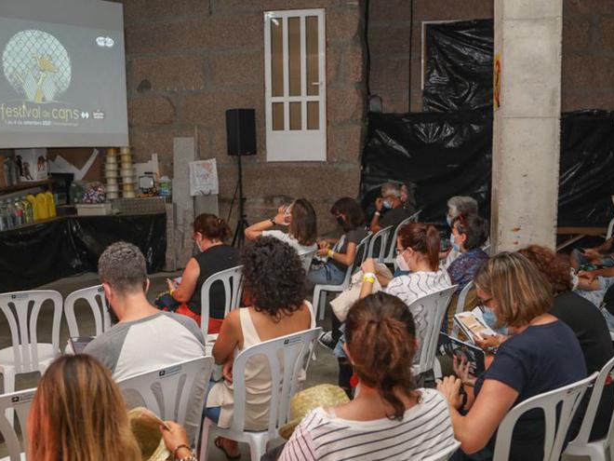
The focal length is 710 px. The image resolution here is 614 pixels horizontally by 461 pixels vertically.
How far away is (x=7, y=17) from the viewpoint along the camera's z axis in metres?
6.83

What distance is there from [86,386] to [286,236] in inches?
130

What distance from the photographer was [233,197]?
7.90 metres

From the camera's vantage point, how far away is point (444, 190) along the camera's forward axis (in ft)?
25.0

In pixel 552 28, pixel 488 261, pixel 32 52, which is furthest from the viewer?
pixel 32 52

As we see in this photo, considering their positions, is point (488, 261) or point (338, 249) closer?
point (488, 261)

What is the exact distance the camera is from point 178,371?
2.32 metres

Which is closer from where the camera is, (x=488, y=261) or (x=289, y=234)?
(x=488, y=261)

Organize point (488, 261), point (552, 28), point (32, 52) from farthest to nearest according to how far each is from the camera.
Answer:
point (32, 52) → point (552, 28) → point (488, 261)

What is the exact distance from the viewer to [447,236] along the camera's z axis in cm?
761

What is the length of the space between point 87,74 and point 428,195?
12.7ft

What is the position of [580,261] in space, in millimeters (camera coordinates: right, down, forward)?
(1985, 222, 5202)

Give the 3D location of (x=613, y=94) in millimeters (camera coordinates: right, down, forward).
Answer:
(3346, -1483, 7841)

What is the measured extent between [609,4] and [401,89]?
2.37 m

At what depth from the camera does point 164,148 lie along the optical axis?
8050mm

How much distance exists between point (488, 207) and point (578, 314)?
16.8 ft

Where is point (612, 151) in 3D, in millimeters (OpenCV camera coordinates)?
(3133, -811, 7366)

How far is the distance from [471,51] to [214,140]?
299cm

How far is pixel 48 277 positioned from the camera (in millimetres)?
7142

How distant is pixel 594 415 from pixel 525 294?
0.53 meters

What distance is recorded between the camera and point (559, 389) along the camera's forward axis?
2.04 metres

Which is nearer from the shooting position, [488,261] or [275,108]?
[488,261]

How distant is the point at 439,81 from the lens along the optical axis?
26.4 ft
